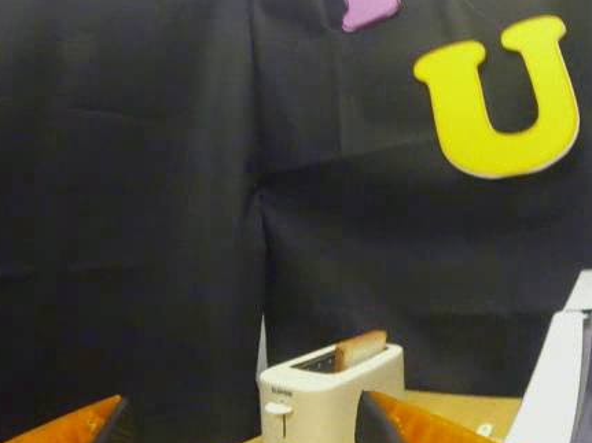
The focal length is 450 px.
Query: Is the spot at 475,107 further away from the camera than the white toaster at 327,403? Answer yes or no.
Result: yes
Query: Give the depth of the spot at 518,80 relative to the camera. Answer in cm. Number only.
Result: 68.9
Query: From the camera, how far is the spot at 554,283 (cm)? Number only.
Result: 63.2
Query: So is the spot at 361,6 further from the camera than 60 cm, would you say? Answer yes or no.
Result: yes
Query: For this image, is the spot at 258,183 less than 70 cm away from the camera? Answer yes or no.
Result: no
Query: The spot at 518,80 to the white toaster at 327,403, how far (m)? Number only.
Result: 0.666
